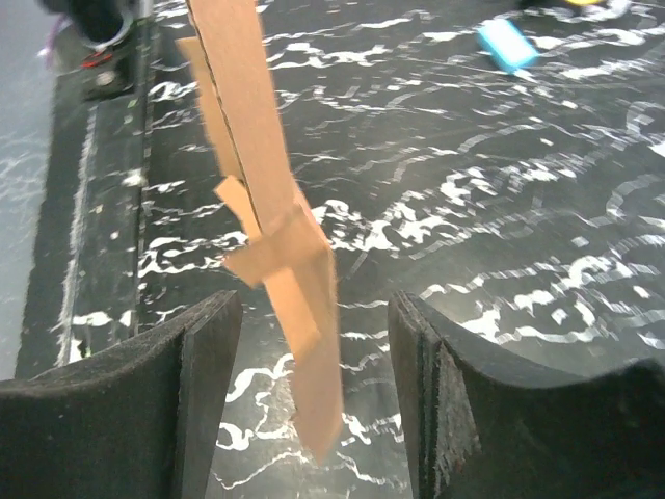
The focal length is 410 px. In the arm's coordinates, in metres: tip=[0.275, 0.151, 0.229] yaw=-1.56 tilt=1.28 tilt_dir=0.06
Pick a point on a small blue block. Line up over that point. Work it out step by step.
Small blue block: pixel (509, 47)
Going straight down, the gripper lands at: (358, 368)
Gap right in the image ≈ 0.166 m
Gap up in the image ≈ 0.306 m
Image right, in the arm's axes = (cos(yaw), sin(yaw)) = (cos(-1.56), sin(-1.56)) = (0.011, -1.000)
Image up, in the arm's axes = (-sin(yaw), cos(yaw)) = (1.000, 0.011)
Move = gap right × image right + gap up × image up = 0.166 × (0.011, -1.000) + 0.306 × (1.000, 0.011) = (0.308, -0.163) m
New position = tip + move = (0.275, 0.151) + (0.308, -0.163) = (0.583, -0.012) m
Distance to move = √(0.308² + (-0.163)²) = 0.348 m
Lined up to begin with (within 0.02 m)? 0.348 ≥ 0.02, so no
